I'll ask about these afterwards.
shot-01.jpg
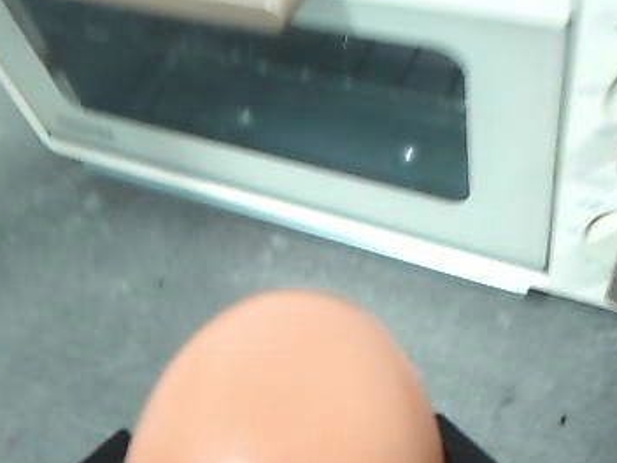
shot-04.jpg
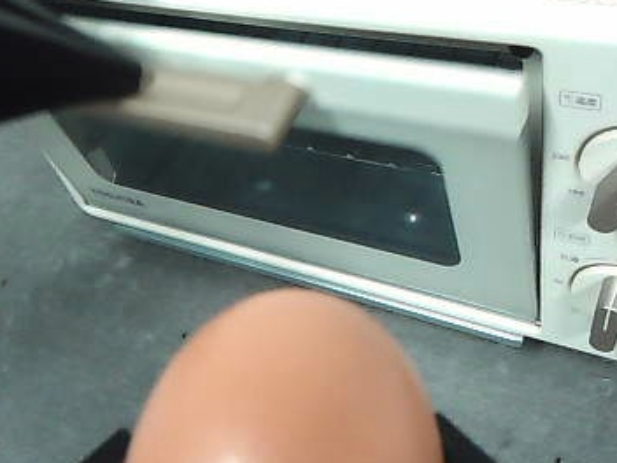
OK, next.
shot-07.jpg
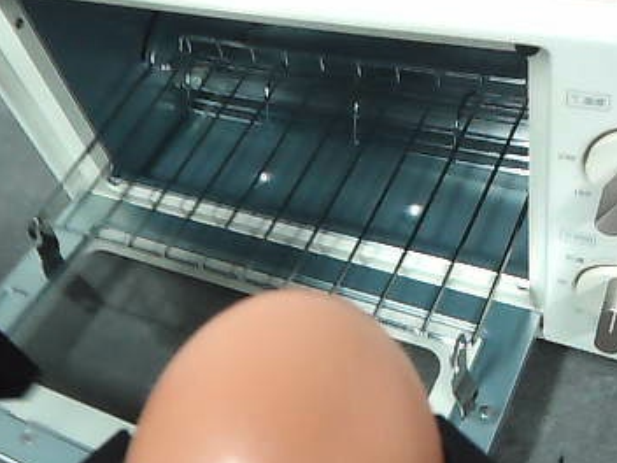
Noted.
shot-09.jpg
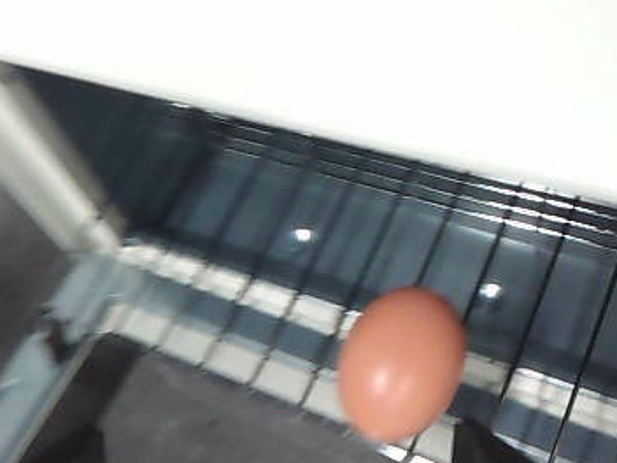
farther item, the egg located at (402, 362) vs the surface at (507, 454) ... the egg located at (402, 362)
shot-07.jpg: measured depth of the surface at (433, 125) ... 48.0 cm
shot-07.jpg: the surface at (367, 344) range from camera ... 10.0 cm
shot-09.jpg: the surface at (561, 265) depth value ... 37.6 cm
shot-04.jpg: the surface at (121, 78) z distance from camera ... 31.1 cm
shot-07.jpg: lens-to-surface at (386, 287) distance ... 40.8 cm
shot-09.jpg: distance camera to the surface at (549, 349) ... 35.4 cm
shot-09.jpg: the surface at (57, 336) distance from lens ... 43.5 cm
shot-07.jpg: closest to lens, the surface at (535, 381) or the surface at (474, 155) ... the surface at (535, 381)
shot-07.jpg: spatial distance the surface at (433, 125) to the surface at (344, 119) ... 5.8 cm
